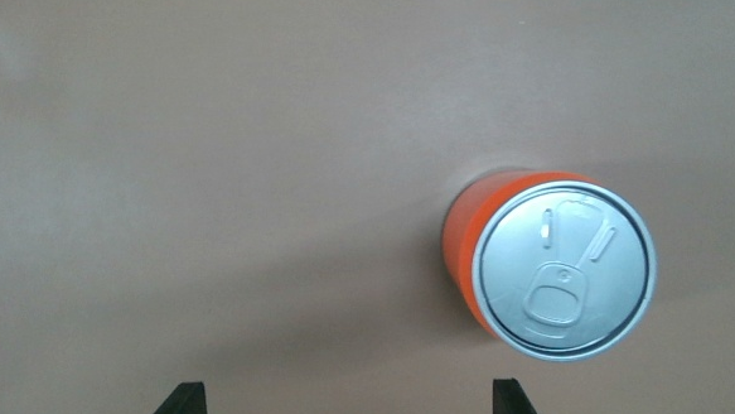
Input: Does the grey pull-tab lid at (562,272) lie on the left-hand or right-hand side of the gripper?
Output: right
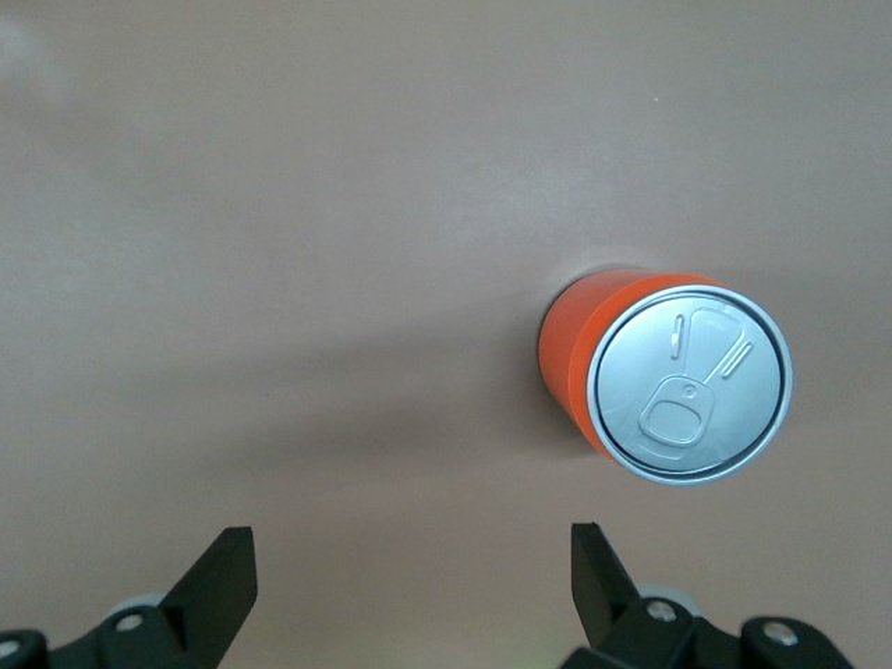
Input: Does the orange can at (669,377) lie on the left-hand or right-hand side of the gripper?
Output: right
